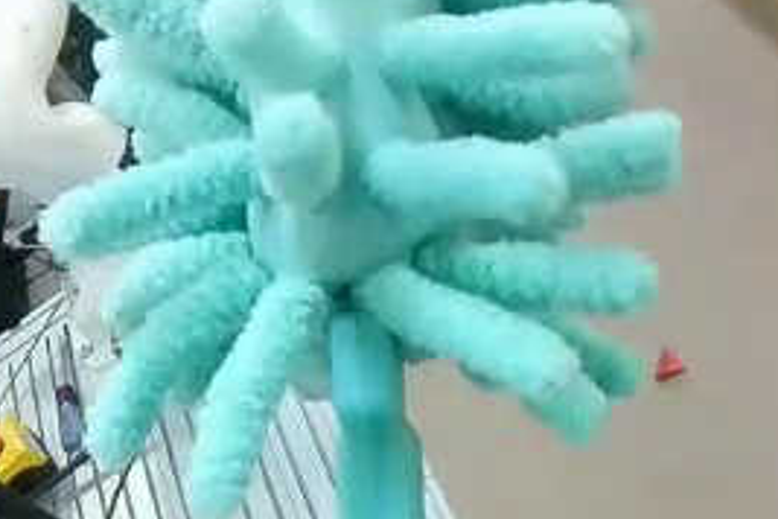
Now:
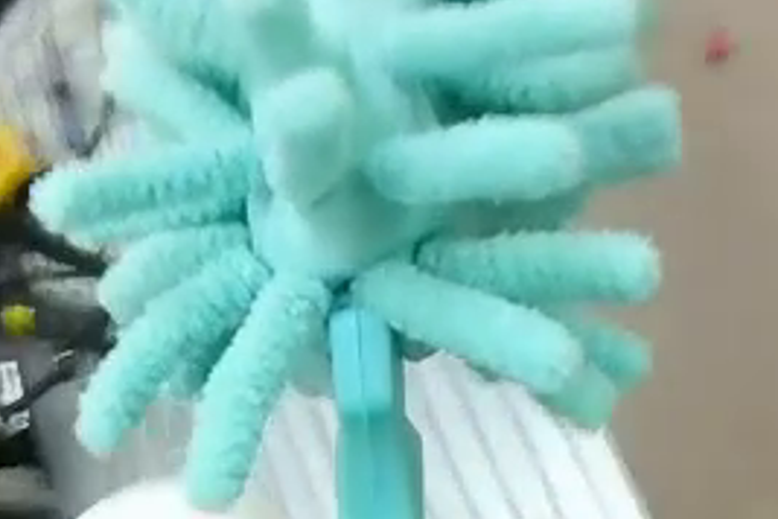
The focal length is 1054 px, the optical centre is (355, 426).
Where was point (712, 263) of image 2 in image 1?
out of view
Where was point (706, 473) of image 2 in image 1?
out of view
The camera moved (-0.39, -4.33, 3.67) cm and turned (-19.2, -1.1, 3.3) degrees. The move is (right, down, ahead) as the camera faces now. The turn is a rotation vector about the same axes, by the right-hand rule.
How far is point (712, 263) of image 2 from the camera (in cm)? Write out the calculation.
Same point in image 1: out of view, so can't triangulate
Estimated depth ≈ 57.3 cm
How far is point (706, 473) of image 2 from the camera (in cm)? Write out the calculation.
Same point in image 1: out of view, so can't triangulate
Estimated depth ≈ 55.7 cm
